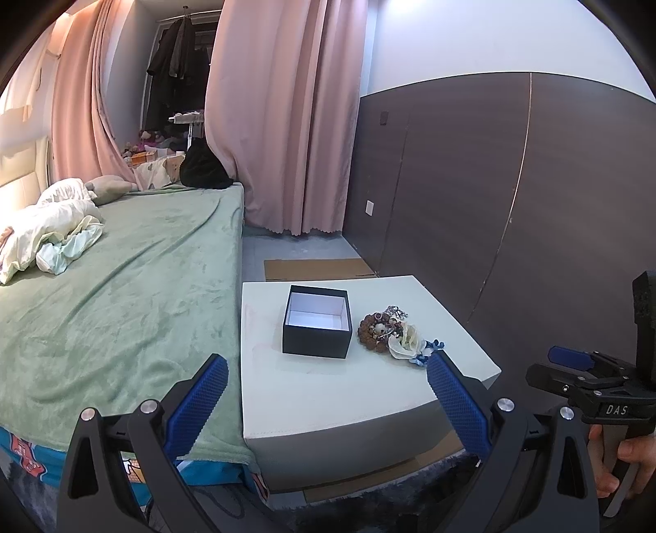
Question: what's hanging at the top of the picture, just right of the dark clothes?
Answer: a pink curtain

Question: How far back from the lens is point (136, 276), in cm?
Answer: 51.2 centimeters

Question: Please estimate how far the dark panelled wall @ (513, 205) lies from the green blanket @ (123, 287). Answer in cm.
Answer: 114.6 centimeters

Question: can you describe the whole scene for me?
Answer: it's a bedroom seen from a gripper camera, with a bed on the left and a white low table beside it holding an open box and some decorative pieces. pink curtains hang at the back near some dark clothes, and dark panels cover the lower part of the wall on the right. a hand is holding part of another gripper at the right edge.

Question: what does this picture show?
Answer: a gripper with blue pads in front of a white table in a bedroom, next to a bed with a green cover.

